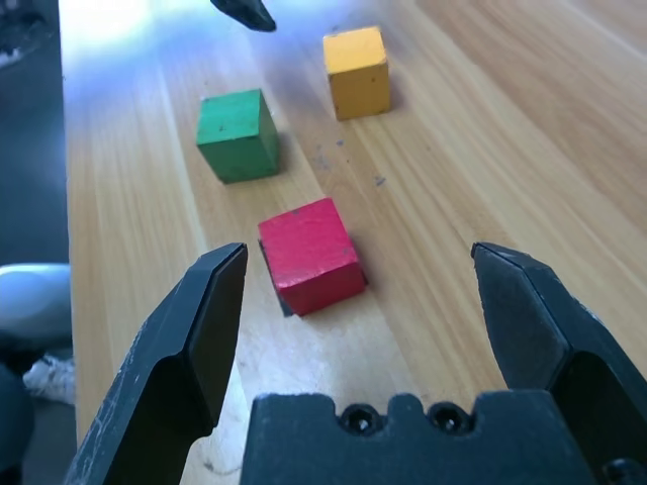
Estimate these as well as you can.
Query: If the matte yellow cube at pixel x=356, y=55's image x-coordinate (increasing rightward) were mistakenly reported using the green block at pixel x=237, y=140's, would the value be too large or too small?
Result: Too small.
Query: Copying the photo's arrangement of the matte yellow cube at pixel x=356, y=55 and the green block at pixel x=237, y=140 onto a shelf, which side would the green block at pixel x=237, y=140 occupy, right or left?
Result: Left.
